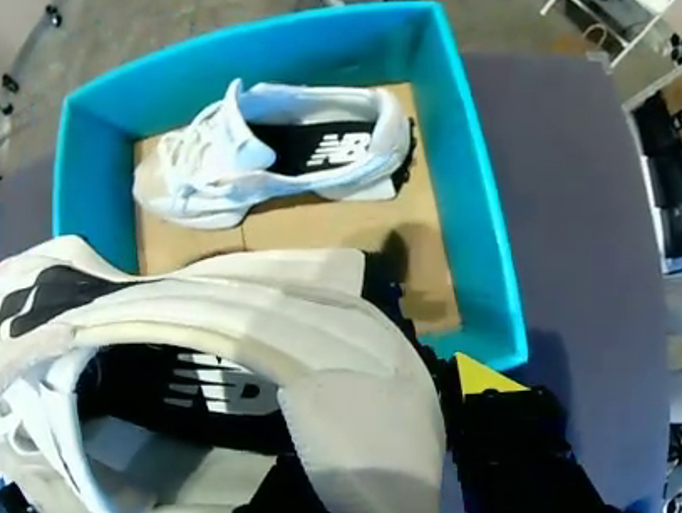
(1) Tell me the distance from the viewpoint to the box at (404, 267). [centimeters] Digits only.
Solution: 36.0
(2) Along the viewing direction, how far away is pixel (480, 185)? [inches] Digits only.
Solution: 9.2
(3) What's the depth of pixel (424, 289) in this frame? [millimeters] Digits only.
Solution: 357
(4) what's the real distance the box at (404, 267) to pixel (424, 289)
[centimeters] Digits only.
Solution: 3.1
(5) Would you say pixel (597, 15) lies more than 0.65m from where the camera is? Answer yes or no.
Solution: yes
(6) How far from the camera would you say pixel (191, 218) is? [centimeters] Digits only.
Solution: 34.0
